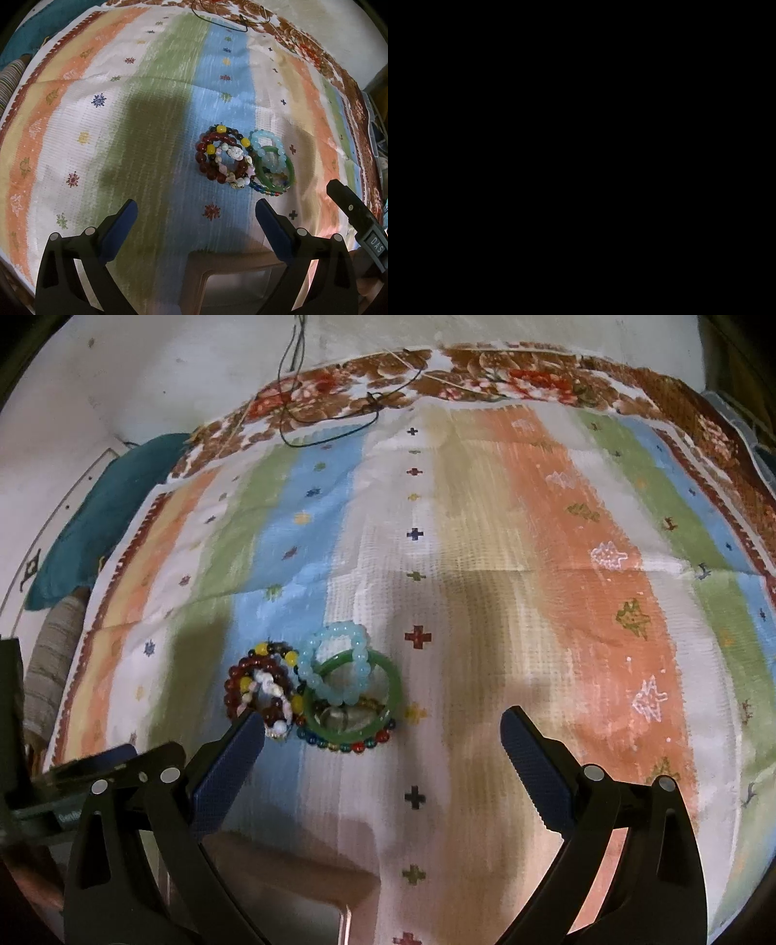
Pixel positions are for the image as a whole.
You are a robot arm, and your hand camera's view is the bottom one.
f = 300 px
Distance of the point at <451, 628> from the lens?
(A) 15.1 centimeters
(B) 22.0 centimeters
B
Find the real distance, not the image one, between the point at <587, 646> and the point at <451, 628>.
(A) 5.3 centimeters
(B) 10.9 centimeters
B
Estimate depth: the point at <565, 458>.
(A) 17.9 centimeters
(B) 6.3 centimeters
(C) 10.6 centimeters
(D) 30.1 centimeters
D
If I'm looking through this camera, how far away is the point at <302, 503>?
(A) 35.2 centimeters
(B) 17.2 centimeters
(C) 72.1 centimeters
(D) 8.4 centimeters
A
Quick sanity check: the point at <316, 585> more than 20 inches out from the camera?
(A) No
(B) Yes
A
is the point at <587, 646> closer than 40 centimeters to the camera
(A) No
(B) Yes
B
